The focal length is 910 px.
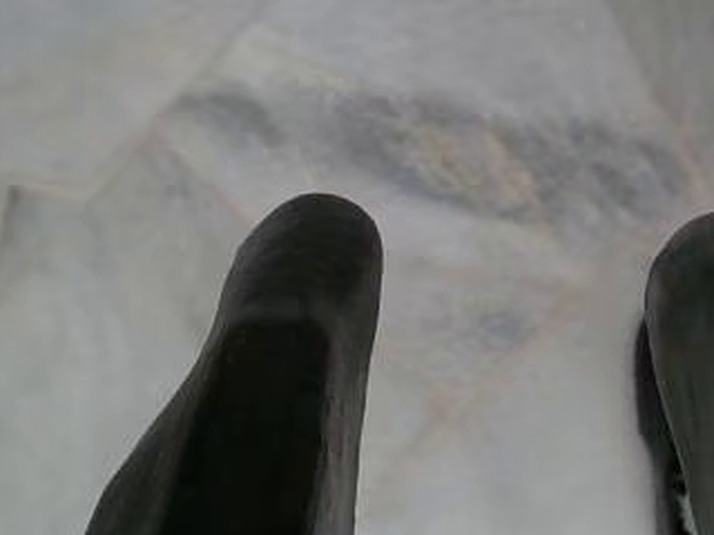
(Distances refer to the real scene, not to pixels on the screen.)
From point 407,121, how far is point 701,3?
0.23 metres

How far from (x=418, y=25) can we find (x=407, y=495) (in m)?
0.34

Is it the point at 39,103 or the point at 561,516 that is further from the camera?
the point at 39,103

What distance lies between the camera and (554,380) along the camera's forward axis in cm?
63.7

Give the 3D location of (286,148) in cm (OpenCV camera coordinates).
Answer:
(-5.1, -8.9, 67.6)

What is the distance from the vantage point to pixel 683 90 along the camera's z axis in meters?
0.61

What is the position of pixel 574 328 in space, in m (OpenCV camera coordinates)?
(0.155, 0.044, 0.633)

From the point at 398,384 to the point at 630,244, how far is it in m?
0.20

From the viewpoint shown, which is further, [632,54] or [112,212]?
[112,212]

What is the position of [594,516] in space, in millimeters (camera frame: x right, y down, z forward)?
(168, 176, 633)

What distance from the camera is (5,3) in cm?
72.4

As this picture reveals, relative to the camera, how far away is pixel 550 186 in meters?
0.63

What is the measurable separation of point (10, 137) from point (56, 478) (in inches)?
10.48

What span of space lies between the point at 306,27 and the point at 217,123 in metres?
0.10

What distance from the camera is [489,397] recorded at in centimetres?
64.7

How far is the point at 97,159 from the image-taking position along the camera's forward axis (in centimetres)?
71.0

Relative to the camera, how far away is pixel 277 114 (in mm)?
677

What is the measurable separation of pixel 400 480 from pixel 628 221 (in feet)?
0.81

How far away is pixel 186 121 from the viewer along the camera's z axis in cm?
69.3

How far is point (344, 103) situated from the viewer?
2.182 feet
